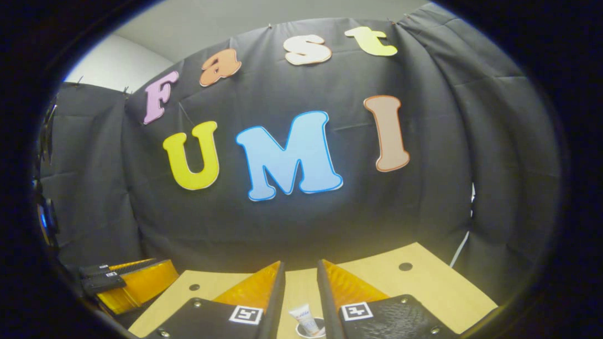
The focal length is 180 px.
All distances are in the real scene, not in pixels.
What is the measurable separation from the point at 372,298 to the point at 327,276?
4.2 cm

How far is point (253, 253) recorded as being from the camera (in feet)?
2.08

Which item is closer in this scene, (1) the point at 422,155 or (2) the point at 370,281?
(2) the point at 370,281

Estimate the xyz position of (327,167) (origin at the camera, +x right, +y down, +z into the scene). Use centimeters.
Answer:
(8.9, -0.7, 60.3)

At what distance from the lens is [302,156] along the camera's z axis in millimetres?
605

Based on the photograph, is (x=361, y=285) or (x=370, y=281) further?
(x=370, y=281)

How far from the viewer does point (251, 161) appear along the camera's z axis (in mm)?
615

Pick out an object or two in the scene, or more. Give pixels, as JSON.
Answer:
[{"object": "white toothpaste tube", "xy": [304, 317]}, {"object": "wooden desktop", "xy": [429, 291]}]

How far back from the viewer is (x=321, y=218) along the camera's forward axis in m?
0.62

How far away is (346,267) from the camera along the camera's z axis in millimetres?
544

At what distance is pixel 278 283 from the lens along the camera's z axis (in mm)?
98

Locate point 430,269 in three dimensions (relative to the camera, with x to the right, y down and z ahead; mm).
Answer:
(438, 358, 382)

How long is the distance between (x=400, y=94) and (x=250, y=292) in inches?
30.80

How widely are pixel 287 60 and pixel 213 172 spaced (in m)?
0.60

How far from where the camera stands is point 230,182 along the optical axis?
62.6 cm

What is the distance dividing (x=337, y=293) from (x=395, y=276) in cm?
53.7

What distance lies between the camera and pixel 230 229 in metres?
0.63

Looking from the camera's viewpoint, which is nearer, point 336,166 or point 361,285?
point 361,285
